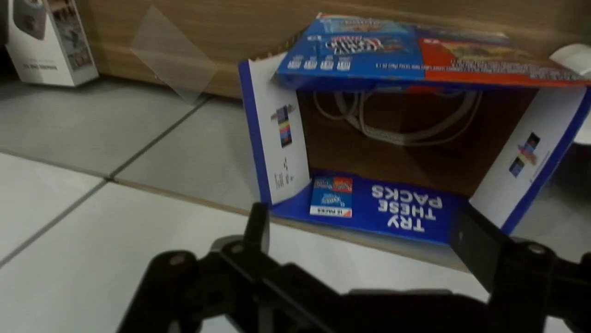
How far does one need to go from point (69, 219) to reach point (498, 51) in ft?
1.478

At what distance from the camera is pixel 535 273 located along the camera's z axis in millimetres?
96

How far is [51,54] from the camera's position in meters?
0.546

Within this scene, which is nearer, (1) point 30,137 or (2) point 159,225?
(2) point 159,225

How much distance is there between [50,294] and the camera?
291 mm

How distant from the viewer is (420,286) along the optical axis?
0.328 m

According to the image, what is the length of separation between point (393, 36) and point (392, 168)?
0.184 meters

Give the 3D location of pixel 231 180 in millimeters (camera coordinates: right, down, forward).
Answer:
(-81, 14, 421)

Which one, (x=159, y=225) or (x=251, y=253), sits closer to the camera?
(x=251, y=253)

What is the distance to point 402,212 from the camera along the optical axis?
36.5 centimetres

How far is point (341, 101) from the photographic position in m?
0.515

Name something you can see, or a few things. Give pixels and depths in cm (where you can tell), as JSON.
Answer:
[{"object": "white ropes", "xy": [388, 135]}, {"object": "box", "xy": [351, 55], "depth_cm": 29.5}]

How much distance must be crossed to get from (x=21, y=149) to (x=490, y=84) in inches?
21.32

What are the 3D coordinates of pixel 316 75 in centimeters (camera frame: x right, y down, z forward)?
(1.5, -7.4, 26.9)

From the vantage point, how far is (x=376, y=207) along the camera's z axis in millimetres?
368

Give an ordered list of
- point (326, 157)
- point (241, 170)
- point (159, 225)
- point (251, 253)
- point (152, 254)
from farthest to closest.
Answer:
point (326, 157) → point (241, 170) → point (159, 225) → point (152, 254) → point (251, 253)

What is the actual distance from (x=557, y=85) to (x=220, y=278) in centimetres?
26.3

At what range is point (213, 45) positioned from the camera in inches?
20.97
